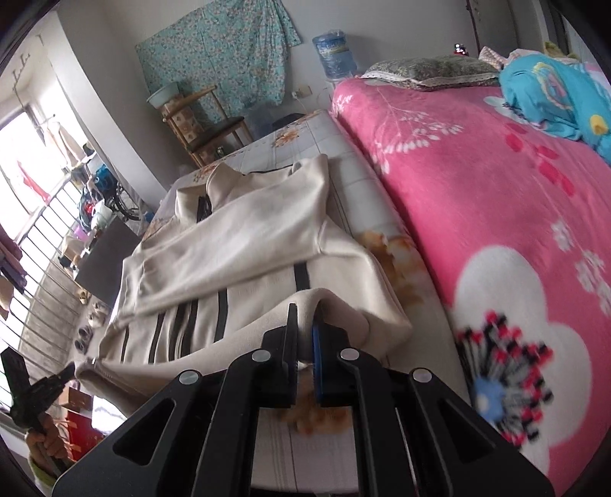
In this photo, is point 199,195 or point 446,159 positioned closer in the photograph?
point 446,159

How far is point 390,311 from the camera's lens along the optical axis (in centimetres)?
16.4

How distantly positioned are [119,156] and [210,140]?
0.863m

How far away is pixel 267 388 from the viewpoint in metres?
0.066

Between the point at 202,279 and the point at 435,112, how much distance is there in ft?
1.711

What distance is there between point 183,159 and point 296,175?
192.5 cm

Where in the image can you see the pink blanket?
[505, 386]

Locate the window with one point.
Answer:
[23, 126]

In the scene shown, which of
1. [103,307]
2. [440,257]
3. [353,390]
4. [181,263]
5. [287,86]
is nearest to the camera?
[353,390]

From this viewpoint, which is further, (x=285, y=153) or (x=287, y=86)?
(x=287, y=86)

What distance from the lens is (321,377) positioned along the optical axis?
0.231 ft

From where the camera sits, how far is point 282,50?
134.6 cm

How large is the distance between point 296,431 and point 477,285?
20.8 cm

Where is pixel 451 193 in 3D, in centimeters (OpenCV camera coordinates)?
(17.1, -6.8, 22.5)

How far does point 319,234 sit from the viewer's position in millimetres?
268

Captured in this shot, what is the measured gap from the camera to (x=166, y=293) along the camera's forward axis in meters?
0.315

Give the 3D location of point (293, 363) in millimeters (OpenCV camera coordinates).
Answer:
(-3, 39, 77)

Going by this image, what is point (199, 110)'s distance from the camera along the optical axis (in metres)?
1.641

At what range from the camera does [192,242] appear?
15.05 inches
